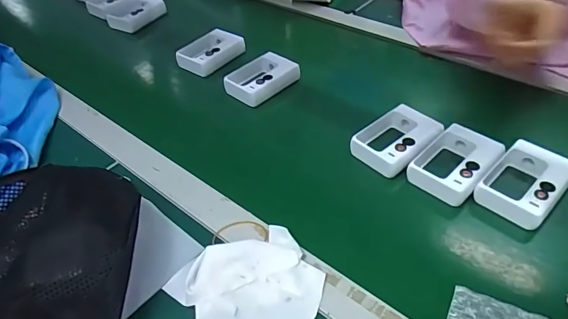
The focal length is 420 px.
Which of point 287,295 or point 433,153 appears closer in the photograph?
point 287,295

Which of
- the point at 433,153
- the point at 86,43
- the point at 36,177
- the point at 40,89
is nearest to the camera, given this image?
the point at 36,177

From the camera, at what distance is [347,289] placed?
1.221 ft

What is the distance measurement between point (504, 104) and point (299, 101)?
0.315 m

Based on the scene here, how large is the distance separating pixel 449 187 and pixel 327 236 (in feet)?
0.760

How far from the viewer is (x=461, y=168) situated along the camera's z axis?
0.439 metres

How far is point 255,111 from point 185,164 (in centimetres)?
13.0

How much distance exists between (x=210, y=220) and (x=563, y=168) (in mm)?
363

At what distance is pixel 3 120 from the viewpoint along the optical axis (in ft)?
1.774

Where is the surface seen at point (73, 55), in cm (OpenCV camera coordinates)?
(-59.5, -29.5, 119.5)

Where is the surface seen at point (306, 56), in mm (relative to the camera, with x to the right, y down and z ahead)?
(51, -234, 957)

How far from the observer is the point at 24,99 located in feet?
1.966

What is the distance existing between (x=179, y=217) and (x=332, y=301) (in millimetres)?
177

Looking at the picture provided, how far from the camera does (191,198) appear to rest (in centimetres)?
45.3

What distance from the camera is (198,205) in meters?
0.445

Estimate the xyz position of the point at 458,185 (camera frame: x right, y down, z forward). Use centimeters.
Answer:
(17.6, 2.6, 42.5)

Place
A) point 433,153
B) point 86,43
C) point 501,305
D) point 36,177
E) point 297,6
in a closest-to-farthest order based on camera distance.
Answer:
point 501,305
point 36,177
point 433,153
point 297,6
point 86,43

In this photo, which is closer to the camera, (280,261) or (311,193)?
(280,261)

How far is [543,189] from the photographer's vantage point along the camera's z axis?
0.412m

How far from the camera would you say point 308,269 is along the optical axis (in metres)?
0.385

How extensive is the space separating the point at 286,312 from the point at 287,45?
0.700 m

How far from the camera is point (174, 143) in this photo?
0.552m

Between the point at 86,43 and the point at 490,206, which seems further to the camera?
the point at 86,43
